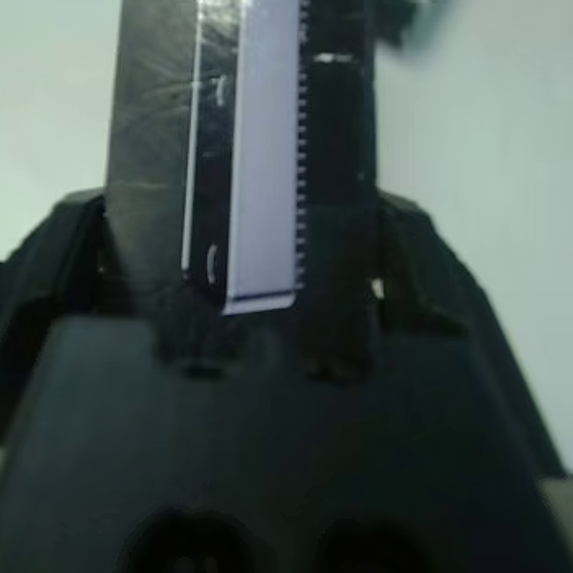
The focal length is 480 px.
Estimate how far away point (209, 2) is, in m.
0.107
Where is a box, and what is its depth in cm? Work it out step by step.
Location: (244, 155)
Edge pixels: (113, 118), (373, 118)
Span in the image = 373 - 113 = 260 px
True span ≈ 5.5 cm
Distance from the camera = focal length × true span / span in the image = 480 × 5.5 / 260 = 10.2 cm
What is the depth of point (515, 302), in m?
0.139
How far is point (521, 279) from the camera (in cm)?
14.4
